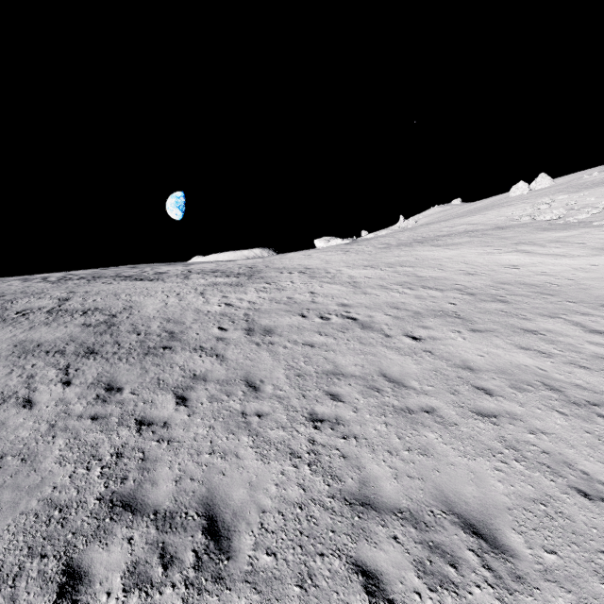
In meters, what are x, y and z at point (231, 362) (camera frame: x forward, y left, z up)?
(10.18, 2.37, -2.05)

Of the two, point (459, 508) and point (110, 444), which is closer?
point (459, 508)

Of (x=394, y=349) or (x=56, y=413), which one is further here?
(x=394, y=349)

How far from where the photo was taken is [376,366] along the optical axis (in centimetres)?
958

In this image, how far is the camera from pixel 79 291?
2450 cm

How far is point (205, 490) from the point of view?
5535 mm

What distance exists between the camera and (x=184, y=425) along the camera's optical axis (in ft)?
23.7

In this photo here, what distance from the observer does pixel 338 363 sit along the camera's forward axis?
32.4 ft

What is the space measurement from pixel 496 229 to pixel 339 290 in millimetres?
19654

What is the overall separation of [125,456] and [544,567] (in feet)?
24.4

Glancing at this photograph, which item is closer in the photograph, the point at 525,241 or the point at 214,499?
the point at 214,499

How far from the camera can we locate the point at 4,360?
10922 millimetres

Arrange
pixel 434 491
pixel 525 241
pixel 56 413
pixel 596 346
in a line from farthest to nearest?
pixel 525 241
pixel 596 346
pixel 56 413
pixel 434 491

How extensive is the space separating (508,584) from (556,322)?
10.7 meters

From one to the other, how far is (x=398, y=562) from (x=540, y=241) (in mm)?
25326

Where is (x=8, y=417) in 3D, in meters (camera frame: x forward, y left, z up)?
(7.66, 7.46, -2.93)

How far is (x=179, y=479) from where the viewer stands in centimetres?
576

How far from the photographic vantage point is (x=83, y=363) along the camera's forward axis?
1050 cm

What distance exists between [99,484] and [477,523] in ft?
22.0

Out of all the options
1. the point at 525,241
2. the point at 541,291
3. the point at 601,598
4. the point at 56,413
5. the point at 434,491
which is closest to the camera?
the point at 601,598

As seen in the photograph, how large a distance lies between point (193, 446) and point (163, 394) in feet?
8.47

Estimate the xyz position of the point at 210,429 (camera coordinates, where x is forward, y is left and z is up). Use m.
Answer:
(7.05, 2.13, -2.99)

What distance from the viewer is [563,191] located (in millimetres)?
36688
